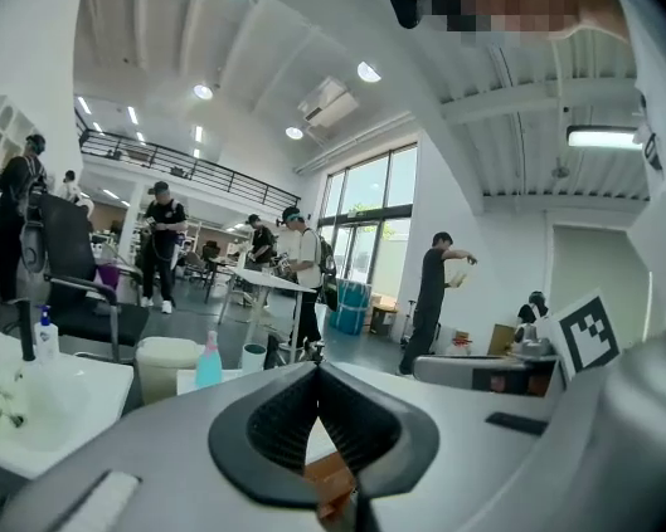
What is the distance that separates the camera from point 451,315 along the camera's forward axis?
2.75 metres

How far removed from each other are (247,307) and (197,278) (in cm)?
173.3

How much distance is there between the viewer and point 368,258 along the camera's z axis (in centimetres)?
452.2

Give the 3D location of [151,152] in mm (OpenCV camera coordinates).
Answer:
(-5061, -3335, 3548)

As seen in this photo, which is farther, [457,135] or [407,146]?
[407,146]

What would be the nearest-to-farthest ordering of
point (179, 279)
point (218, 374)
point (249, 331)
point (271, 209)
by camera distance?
point (218, 374) < point (249, 331) < point (179, 279) < point (271, 209)

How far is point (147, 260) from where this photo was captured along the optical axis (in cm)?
176.0

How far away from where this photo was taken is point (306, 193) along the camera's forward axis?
645.7 centimetres

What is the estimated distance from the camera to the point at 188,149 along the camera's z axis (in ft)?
13.85

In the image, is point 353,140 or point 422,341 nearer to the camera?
point 422,341

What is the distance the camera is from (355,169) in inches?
211.24

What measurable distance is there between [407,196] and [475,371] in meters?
4.43

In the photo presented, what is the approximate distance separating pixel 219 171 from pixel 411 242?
18.742 feet

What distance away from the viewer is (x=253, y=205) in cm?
552.6

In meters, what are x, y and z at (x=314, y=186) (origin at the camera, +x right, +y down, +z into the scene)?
(-0.605, -2.700, 6.162)

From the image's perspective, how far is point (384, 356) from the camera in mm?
2380

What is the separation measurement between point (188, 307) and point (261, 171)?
205.66 inches

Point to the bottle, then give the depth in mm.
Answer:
(209, 362), 428 mm
